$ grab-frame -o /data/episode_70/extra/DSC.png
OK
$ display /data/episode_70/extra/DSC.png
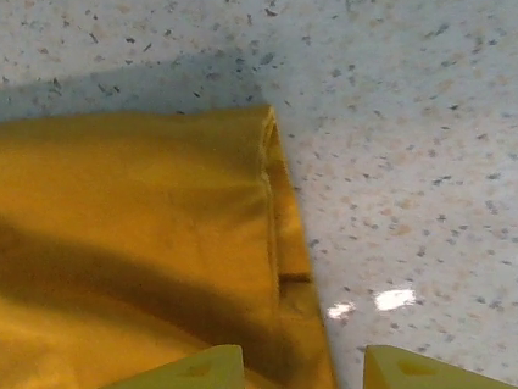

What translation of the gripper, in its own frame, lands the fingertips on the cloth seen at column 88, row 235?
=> left by 6.1 centimetres, then up by 0.0 centimetres, then forward by 4.8 centimetres
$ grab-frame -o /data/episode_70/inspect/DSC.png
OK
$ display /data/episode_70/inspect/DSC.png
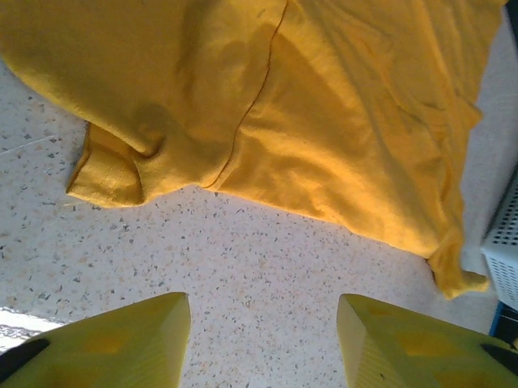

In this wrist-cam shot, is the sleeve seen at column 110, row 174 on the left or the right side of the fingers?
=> left
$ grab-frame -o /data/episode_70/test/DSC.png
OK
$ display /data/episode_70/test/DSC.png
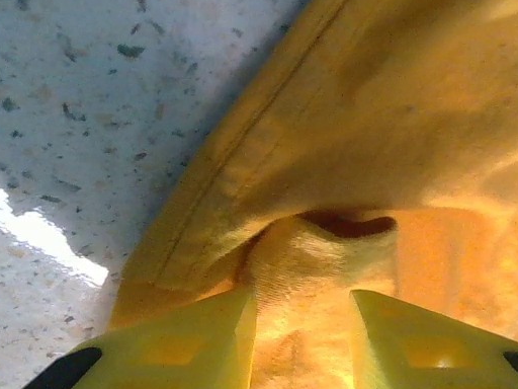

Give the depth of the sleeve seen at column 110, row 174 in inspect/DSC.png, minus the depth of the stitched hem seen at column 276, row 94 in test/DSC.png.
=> 9.8 centimetres
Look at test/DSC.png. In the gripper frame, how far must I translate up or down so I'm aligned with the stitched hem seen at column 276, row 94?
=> up by 4.8 centimetres
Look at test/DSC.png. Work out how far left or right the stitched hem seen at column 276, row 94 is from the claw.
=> left by 0.6 centimetres
